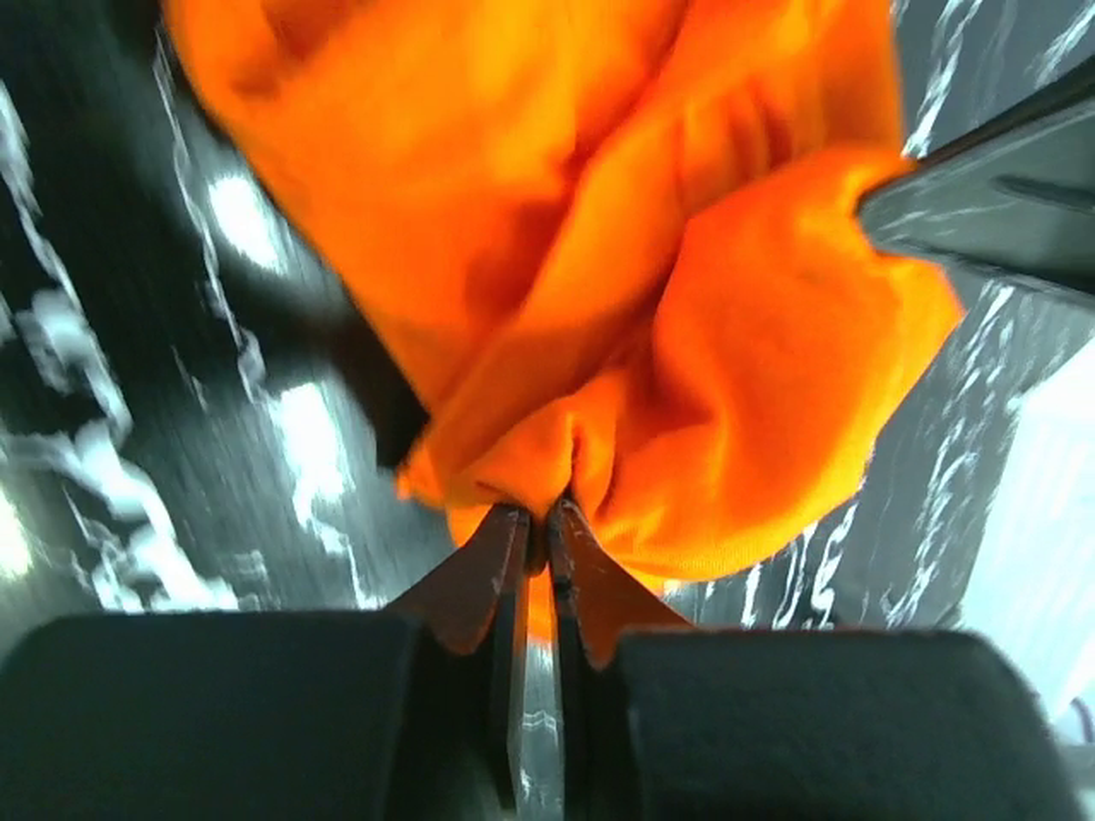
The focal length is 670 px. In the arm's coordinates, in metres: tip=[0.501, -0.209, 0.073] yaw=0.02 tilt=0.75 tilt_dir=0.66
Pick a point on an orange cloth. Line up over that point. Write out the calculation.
Orange cloth: at (584, 206)
Where the gripper would land: (453, 436)
Offset right in the picture ≈ 0.041 m
Offset up in the picture ≈ 0.056 m
Picture right, in the arm's axes = (cos(yaw), sin(yaw)) = (cos(0.02), sin(0.02)) = (1.000, 0.020)
Picture up, in the arm's axes = (-sin(yaw), cos(yaw)) = (-0.020, 1.000)
Move = offset right × picture right + offset up × picture up = 0.041 × (1.000, 0.020) + 0.056 × (-0.020, 1.000) = (0.040, 0.057) m
Goal = tip + move = (0.501, -0.209) + (0.040, 0.057) = (0.541, -0.152) m
Distance to move = √(0.040² + 0.057²) = 0.070 m
Already lined up (within 0.02 m)? 0.070 ≥ 0.02, so no
